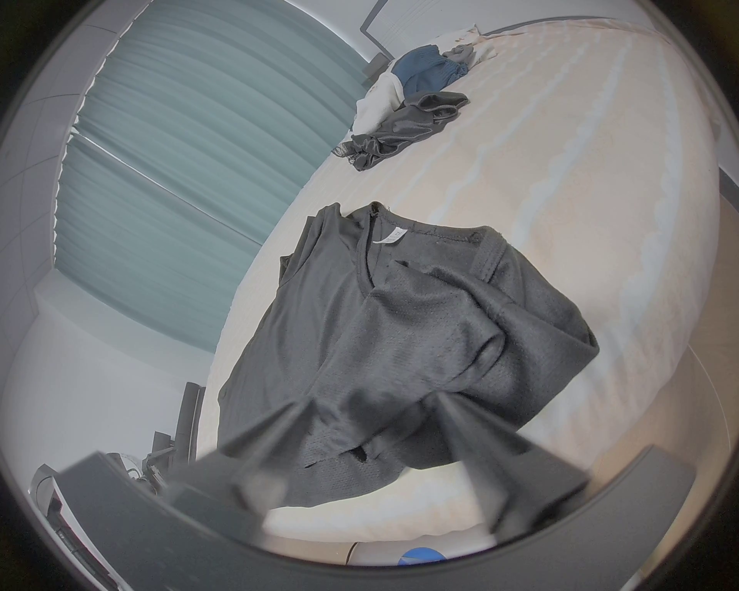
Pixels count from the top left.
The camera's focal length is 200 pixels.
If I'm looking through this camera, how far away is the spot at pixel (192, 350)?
189.1 cm
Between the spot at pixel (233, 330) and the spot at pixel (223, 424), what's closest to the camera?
the spot at pixel (223, 424)
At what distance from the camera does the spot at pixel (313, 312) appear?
23.9 cm
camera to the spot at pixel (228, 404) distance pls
36.5 cm
